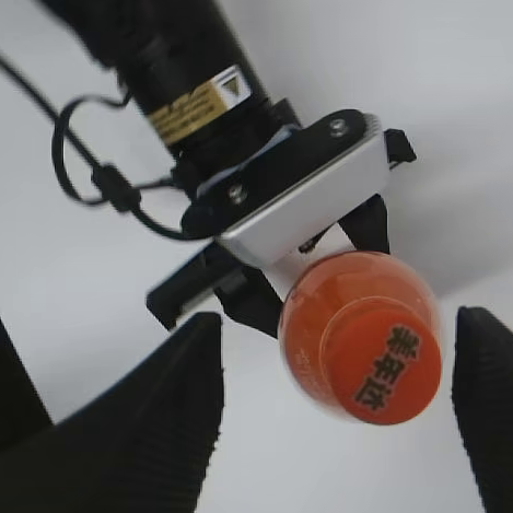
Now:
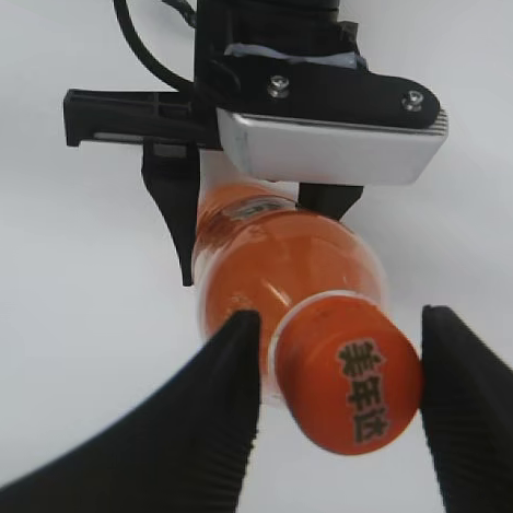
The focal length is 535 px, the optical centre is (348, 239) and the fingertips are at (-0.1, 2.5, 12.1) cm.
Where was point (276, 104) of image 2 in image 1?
[244, 206]
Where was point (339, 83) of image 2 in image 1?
[280, 156]
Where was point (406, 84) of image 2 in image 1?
[329, 119]
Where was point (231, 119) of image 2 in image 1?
[223, 240]
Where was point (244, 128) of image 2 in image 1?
[234, 239]
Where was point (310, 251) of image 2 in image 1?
[338, 288]
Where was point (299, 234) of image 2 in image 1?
[323, 280]
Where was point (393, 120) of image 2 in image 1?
[333, 152]
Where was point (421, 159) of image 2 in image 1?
[380, 158]
